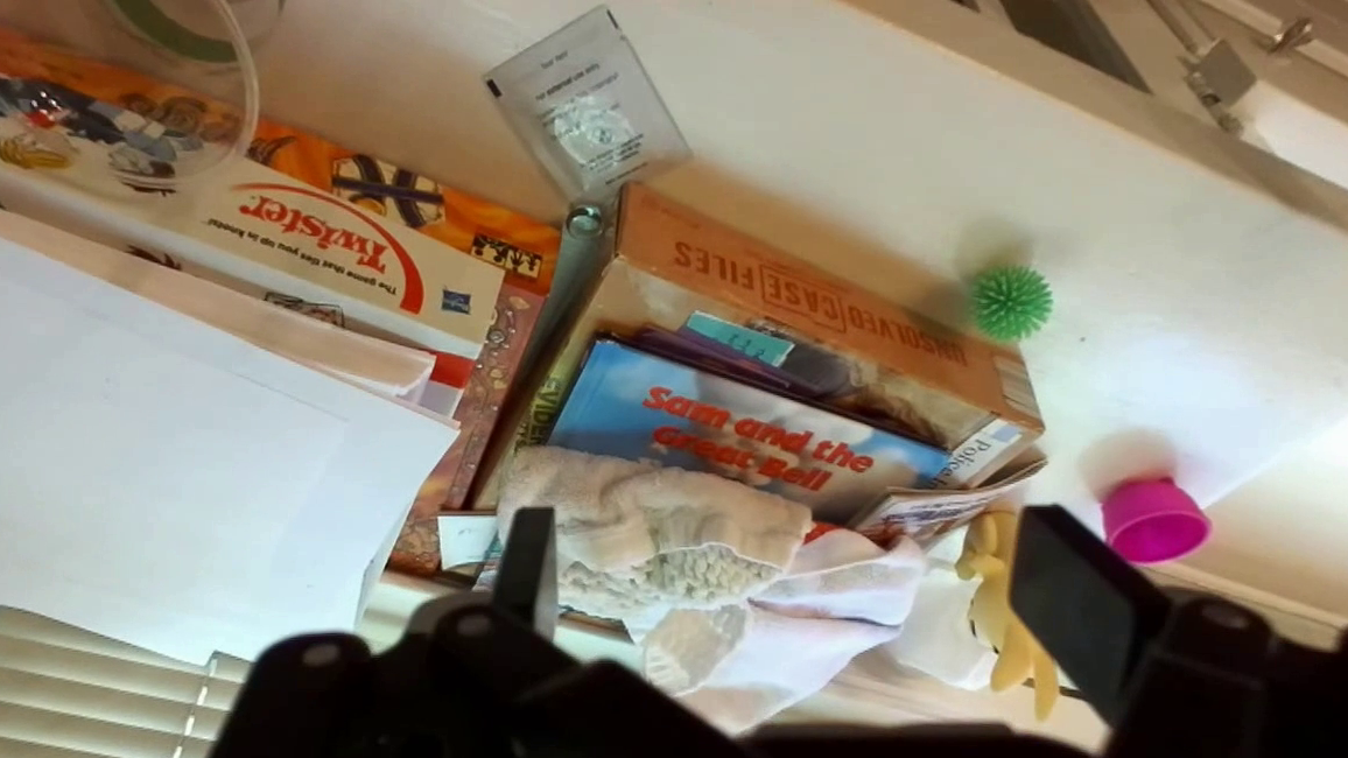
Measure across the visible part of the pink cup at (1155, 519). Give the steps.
Physical size ≈ 5.6 cm
Edge pixels: (1147, 479), (1164, 561)
Size in the image = √((1164 - 1147)² + (561 - 479)²) = 84 px
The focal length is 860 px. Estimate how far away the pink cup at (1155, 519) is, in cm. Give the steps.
Depth = focal length × physical size / size in the image = 860 × 5.6 / 84 = 57.3 cm
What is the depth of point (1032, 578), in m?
0.153
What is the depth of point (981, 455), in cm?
46.0
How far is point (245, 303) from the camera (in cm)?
32.7
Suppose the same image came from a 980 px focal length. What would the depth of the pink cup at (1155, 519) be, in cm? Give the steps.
Depth = focal length × physical size / size in the image = 980 × 5.6 / 84 = 65.3 cm
